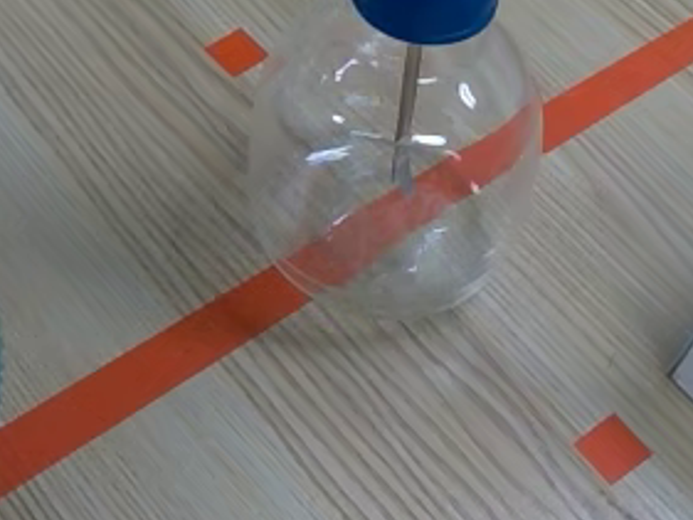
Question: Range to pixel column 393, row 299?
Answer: 323mm

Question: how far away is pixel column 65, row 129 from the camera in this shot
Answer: 379mm

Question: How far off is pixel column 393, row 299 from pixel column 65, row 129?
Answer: 146mm

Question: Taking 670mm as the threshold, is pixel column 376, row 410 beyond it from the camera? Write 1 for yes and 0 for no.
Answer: 0

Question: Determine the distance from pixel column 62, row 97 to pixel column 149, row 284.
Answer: 92mm

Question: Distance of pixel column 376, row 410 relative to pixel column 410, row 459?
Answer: 21mm

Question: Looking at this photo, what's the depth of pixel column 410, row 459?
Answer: 313mm

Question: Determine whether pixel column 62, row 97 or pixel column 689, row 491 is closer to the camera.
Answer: pixel column 689, row 491

